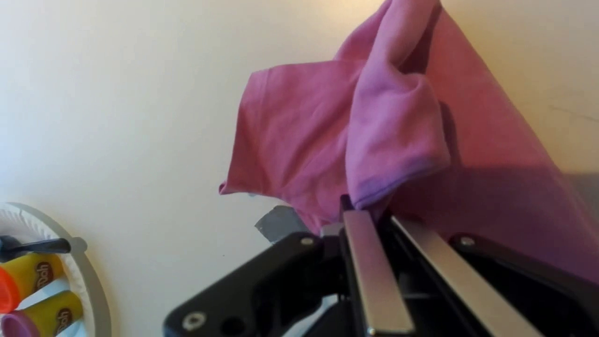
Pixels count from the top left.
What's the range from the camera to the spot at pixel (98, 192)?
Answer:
33.7 centimeters.
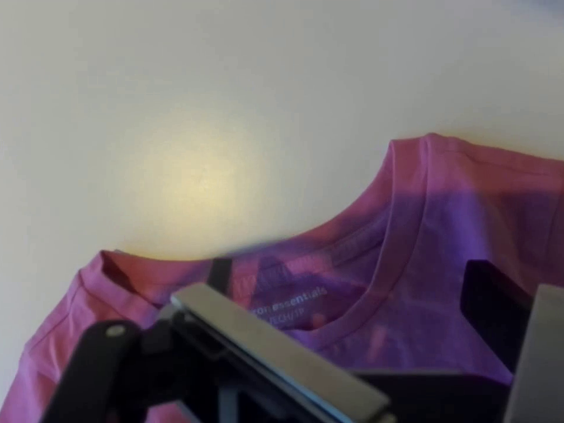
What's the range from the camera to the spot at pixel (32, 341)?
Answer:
20.5 centimeters.
